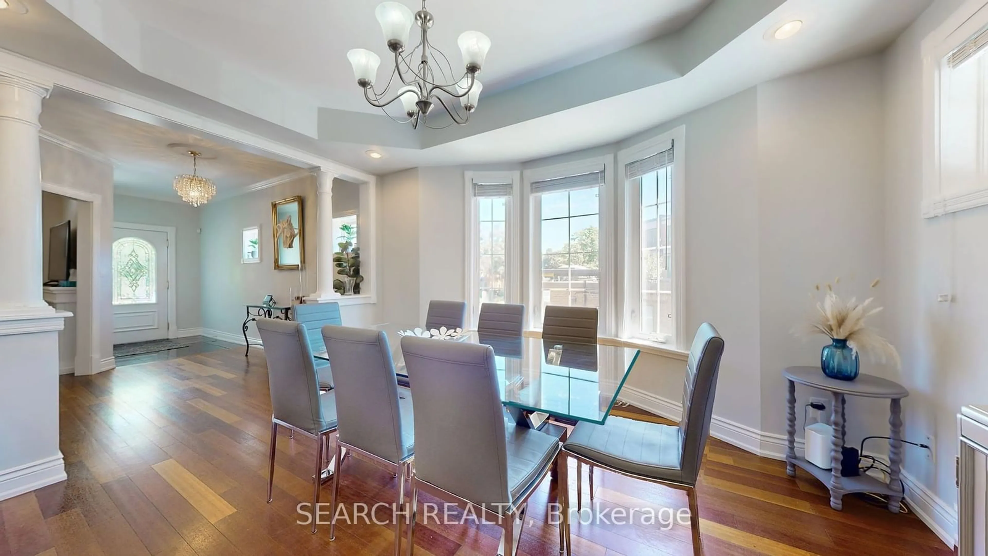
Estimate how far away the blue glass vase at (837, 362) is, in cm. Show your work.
Endpoints: (839, 338), (839, 380)
Physical size ≈ 22.3 cm
Size in pixels = 380 - 338 = 42 px
Focal length ≈ 340 px
Distance from the camera = focal length × physical size / size in pixels = 340 × 22.3 / 42 = 180.5 cm
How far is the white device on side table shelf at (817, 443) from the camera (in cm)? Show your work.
Endpoints: (819, 422), (818, 467)
Physical size ≈ 25.0 cm
Size in pixels = √((819 - 818)² + (467 - 422)²) = 45 px
Distance from the camera = focal length × physical size / size in pixels = 340 × 25.0 / 45 = 188.9 cm
